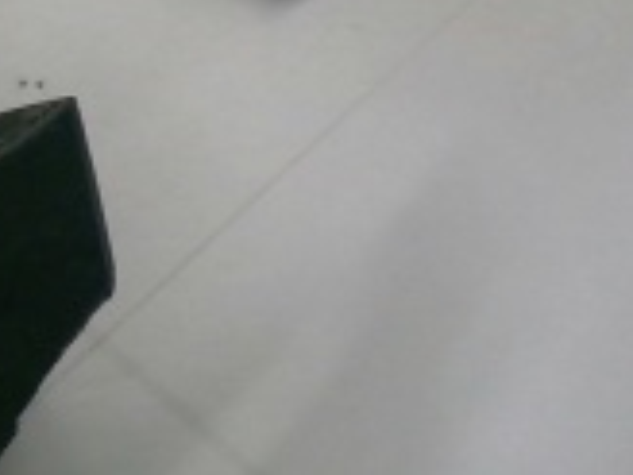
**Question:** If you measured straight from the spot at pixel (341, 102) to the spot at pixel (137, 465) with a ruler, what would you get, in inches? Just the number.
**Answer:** 3.7

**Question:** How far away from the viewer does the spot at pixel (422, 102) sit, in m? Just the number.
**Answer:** 0.206

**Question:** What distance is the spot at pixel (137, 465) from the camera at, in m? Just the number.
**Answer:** 0.161

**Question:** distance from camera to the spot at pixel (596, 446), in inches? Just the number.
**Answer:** 6.6

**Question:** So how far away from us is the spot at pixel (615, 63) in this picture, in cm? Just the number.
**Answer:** 21.8

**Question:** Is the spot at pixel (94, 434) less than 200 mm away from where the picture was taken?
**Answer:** yes

